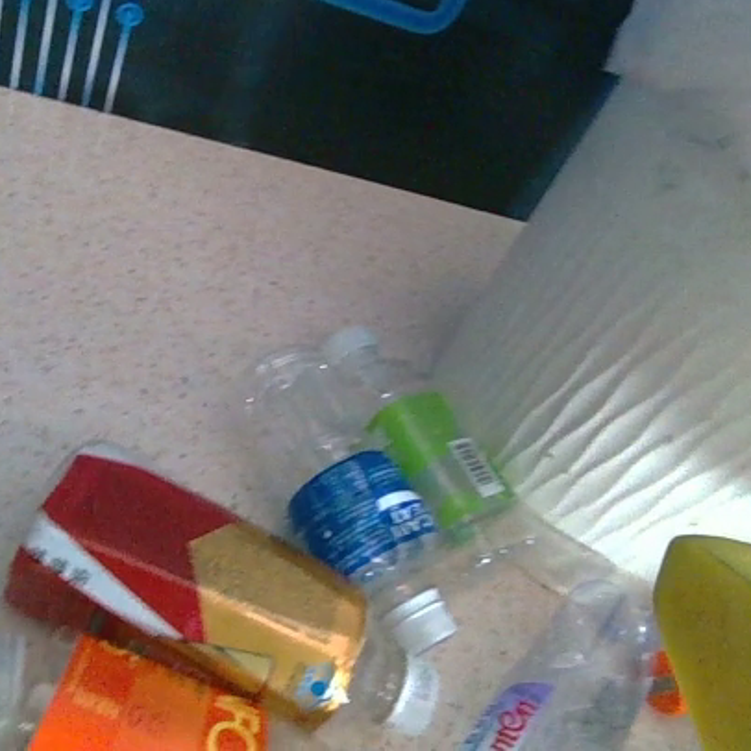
[request] With a dark bar growing down from the image's top, would the red-and-gold labelled bottle near (198, 576) stay uncovered longer than the orange-labelled bottle near (143, 703)?
[reply] no
[request] Of the two sideways gaps around the red-and-gold labelled bottle near (198, 576), is the gap to the left border the smaller one?
[reply] yes
